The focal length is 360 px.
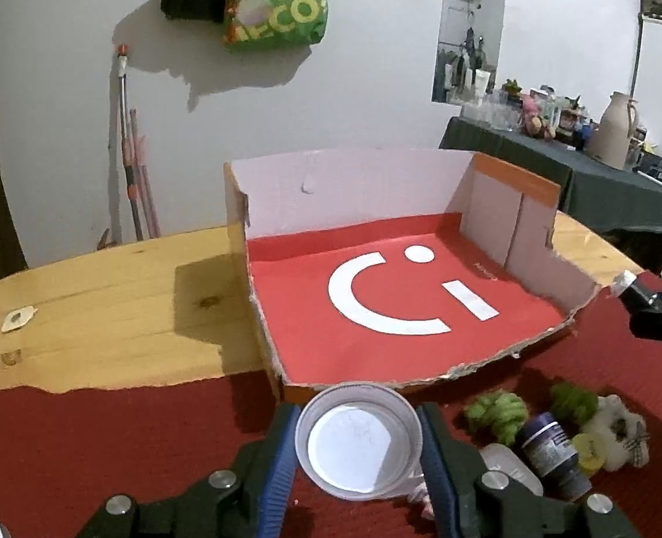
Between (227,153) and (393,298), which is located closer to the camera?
(393,298)

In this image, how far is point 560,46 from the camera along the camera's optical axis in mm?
1201

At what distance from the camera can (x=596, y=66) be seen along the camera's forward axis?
4.157 feet

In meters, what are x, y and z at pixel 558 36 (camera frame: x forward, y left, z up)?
(1.173, -0.997, 1.129)

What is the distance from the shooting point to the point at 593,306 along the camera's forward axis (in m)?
0.31

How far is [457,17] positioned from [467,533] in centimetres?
155.2

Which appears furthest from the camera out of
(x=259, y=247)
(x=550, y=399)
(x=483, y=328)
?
(x=259, y=247)

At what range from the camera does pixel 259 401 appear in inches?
8.64

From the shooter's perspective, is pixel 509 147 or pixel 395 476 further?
pixel 509 147

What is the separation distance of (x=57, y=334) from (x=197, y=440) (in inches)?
8.21

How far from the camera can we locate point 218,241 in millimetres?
417

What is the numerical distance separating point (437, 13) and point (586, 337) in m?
1.32

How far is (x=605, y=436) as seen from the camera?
16.7 cm

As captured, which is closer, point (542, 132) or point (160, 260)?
point (160, 260)

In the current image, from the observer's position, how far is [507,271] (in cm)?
36.2

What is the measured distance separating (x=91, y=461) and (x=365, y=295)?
253mm

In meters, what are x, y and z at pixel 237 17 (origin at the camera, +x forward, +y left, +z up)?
(0.847, 0.281, 0.742)

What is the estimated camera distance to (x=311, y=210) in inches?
14.03

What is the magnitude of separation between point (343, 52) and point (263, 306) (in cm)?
113.9

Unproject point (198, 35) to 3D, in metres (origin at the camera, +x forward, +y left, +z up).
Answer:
(0.956, 0.442, 0.779)

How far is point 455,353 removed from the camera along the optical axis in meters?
0.25

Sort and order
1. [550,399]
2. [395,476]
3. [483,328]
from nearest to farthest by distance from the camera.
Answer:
[395,476] < [550,399] < [483,328]

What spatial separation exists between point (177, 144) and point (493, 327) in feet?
3.90
